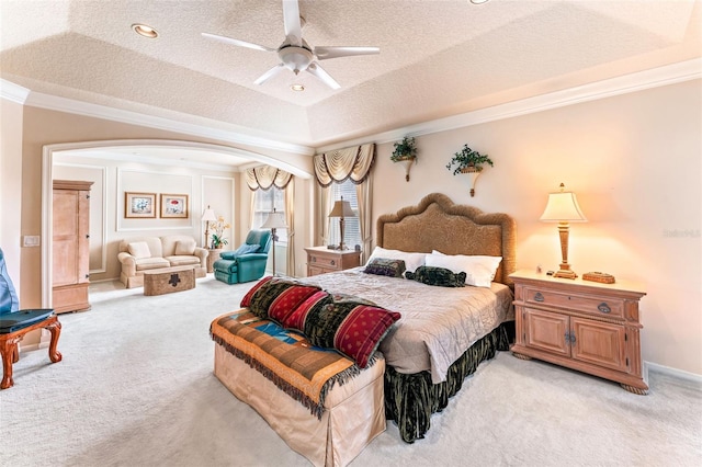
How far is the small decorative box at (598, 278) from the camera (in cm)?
279.9
